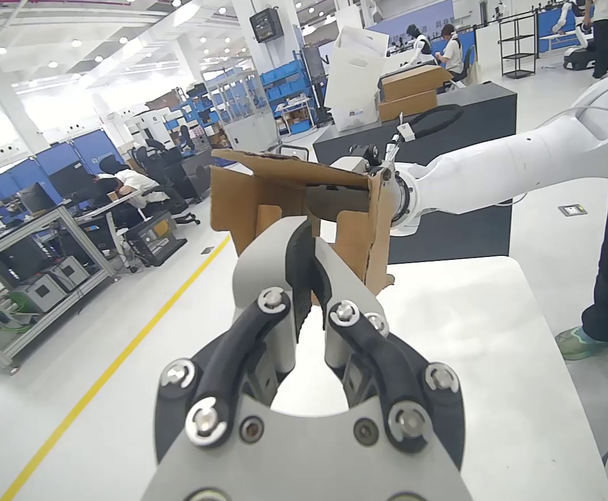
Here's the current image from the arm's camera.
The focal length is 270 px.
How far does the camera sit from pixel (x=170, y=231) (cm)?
304.6 centimetres
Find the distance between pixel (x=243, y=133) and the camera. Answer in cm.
573.3 centimetres
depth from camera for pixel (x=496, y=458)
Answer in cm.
32.0 centimetres
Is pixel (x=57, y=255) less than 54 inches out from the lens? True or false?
false
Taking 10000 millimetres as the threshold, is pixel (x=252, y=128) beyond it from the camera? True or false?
false
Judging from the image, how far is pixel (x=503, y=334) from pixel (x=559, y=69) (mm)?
6806 millimetres
